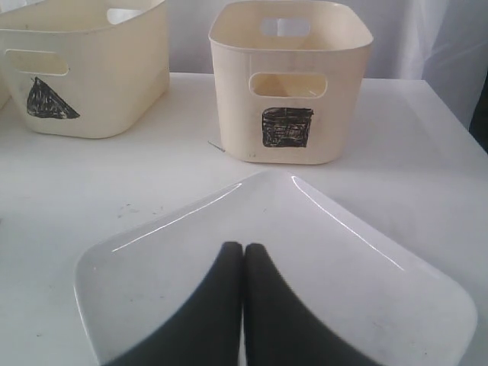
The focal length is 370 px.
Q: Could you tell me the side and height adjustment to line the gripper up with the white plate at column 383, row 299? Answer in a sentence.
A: The offset is 4.5 inches to the right and 5.3 inches down.
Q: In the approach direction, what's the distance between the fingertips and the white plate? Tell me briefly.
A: Estimated 5.7 inches.
